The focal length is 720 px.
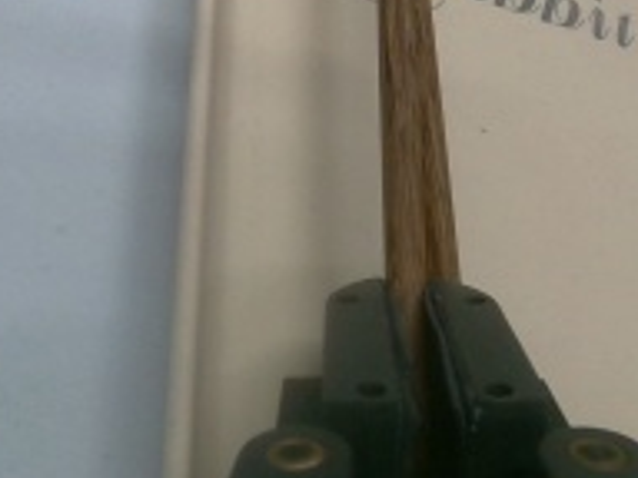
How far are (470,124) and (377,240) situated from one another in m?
0.05

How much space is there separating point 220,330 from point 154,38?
0.192 feet

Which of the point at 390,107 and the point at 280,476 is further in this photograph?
the point at 390,107

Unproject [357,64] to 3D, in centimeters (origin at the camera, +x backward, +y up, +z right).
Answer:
(-14.7, 3.4, 0.8)

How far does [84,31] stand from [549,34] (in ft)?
0.36

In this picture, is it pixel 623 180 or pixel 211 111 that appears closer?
pixel 211 111

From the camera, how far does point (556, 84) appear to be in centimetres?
17.1

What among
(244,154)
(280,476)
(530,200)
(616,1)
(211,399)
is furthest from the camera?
(616,1)

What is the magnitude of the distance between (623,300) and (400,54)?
6.7 cm

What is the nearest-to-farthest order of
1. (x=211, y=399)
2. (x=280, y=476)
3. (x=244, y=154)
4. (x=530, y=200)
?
(x=280, y=476), (x=211, y=399), (x=244, y=154), (x=530, y=200)

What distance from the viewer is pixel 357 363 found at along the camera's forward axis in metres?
0.08

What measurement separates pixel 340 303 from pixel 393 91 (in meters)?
0.05

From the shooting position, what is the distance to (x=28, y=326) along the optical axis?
102mm

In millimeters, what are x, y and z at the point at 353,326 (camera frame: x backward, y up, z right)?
(-90, -11, 4)

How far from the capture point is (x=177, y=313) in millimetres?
108

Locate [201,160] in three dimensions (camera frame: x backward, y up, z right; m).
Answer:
(-0.119, 0.012, -0.019)

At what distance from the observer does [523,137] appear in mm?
158

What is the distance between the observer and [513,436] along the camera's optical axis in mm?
72

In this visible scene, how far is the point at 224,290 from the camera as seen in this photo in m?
0.11

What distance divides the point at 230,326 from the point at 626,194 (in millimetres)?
101

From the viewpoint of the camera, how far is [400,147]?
0.13 m

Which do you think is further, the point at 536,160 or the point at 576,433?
the point at 536,160

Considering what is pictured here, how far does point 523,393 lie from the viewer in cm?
7.3
